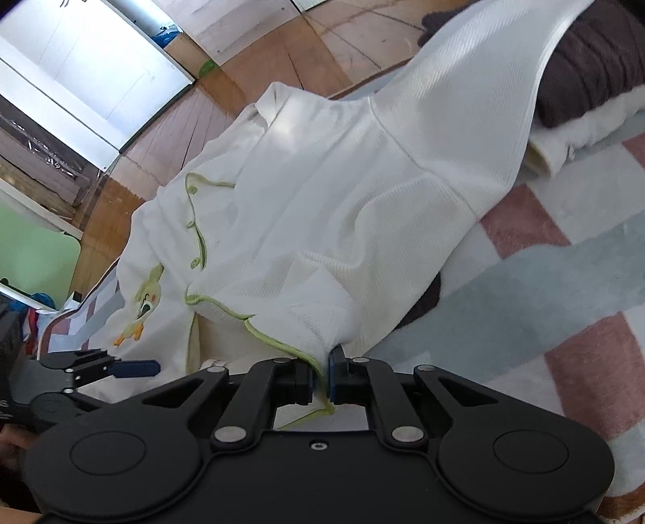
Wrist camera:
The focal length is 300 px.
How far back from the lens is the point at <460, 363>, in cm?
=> Depth: 16.8 centimetres.
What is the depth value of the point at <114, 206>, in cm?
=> The point at <114, 206> sits about 89.6 centimetres away.
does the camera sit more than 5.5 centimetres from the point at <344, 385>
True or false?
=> True
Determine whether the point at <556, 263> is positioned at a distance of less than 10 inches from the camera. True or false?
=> True
